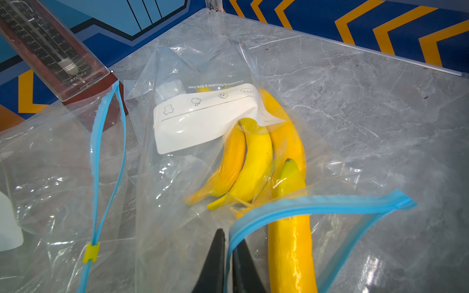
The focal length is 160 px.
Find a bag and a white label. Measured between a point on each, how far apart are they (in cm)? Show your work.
Bag: at (207, 112), depth ≈ 20.0 cm
White label: at (193, 118), depth ≈ 19.9 cm
Gap in the image plane ≈ 1.9 cm
Depth gap = 20.0 − 19.9 = 0.1 cm
Distance = √(gap in the image plane² + depth gap²) = √(1.9² + 0.1²) = 1.9 cm
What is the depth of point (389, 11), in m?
0.334
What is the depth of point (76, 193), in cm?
23.1
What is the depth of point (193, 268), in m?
0.175
